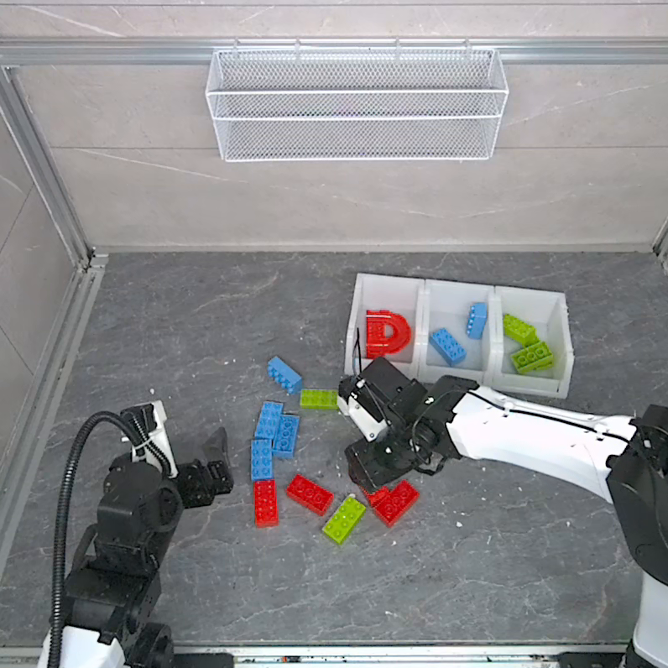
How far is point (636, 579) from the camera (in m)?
0.84
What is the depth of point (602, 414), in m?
1.00
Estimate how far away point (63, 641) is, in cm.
54.2
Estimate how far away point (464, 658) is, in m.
0.79
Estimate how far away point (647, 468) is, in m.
0.48
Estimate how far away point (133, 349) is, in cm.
108.3
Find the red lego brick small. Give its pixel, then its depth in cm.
(313, 496), 89.1 cm
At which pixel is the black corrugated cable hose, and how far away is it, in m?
(112, 416), 0.623 m
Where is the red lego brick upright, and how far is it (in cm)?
(266, 495), 89.4 cm
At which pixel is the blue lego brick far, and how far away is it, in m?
(288, 378), 1.011 m
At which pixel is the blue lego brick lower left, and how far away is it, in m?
(263, 447), 0.939 m
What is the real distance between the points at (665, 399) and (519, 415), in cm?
57.5
